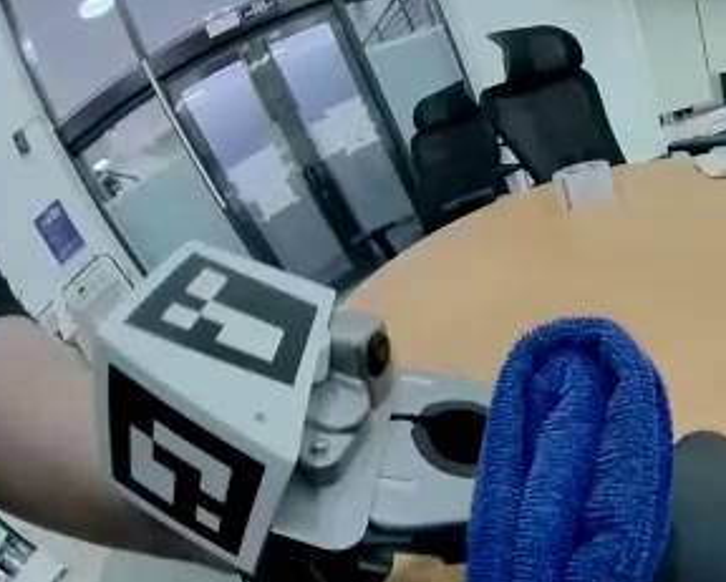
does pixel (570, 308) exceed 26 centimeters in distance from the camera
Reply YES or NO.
YES

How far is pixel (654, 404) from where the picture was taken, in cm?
The camera is 7.2 centimeters from pixel (654, 404).

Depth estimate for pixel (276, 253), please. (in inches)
Maybe 154.4 inches.

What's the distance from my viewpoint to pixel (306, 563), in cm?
Its depth is about 11.5 centimeters.

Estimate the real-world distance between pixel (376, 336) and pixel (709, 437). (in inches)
I'd say 5.8 inches.

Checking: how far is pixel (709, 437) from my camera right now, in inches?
It's 4.0 inches away.

